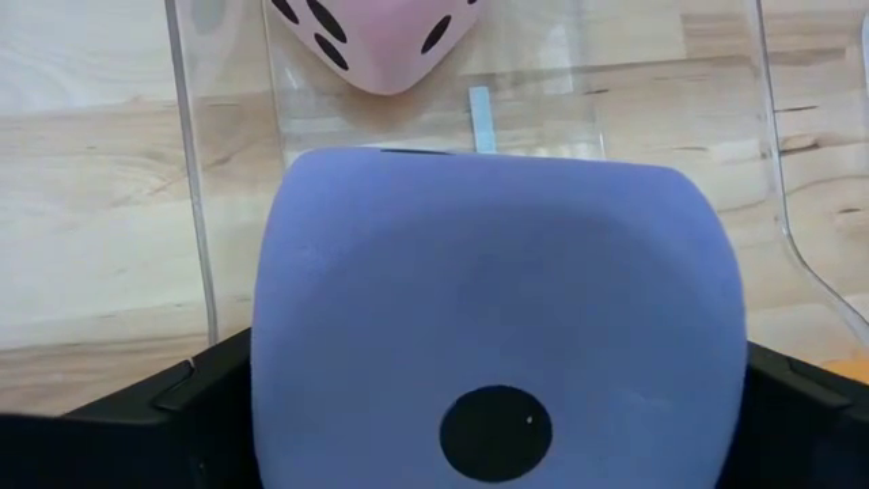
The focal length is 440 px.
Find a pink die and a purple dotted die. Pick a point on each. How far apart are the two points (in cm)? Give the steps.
Pink die: pixel (380, 33), depth ≈ 13.4 cm
Purple dotted die: pixel (496, 313), depth ≈ 6.2 cm
Difference in the image plane ≈ 8.0 cm
Depth difference = 13.4 - 6.2 = 7.2 cm
Total distance = √(difference in the image plane² + depth difference²) = √(8.0² + 7.2²) = 10.8 cm
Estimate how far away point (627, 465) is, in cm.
6.5
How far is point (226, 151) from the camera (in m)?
0.191
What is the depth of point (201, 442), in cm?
6.2
